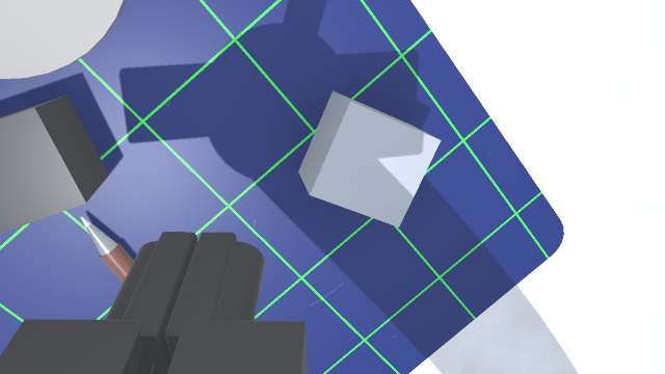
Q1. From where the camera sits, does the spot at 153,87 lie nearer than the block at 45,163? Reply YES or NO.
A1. NO

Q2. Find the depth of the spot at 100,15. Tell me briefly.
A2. Around 19.7 cm.

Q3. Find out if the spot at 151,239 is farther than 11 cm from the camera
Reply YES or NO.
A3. YES

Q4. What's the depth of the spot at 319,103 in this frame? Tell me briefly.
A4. Estimated at 22.9 cm.

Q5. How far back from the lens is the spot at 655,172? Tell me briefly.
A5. Maybe 28.0 cm.

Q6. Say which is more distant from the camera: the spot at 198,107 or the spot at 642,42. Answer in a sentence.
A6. The spot at 642,42 is the more distant one.

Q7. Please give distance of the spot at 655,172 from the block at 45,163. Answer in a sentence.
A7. The distance is about 30.3 cm.

